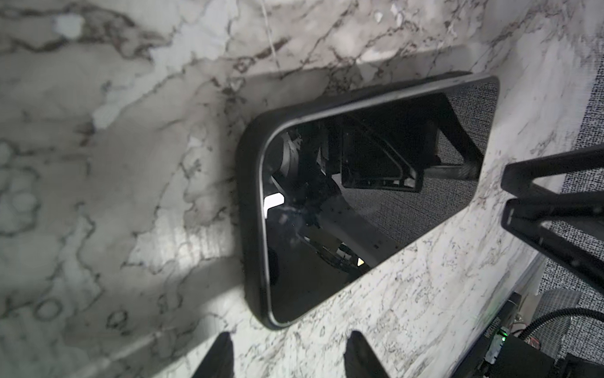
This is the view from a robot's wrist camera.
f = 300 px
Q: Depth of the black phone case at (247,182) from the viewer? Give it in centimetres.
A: It's roughly 8.4 cm from the lens.
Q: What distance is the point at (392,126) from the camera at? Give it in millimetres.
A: Maybe 111 mm.
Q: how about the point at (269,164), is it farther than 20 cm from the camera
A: no
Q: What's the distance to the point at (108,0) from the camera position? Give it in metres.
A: Approximately 0.058 m.
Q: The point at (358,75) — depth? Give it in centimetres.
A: 11.5 cm from the camera.
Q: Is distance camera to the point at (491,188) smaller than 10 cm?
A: no
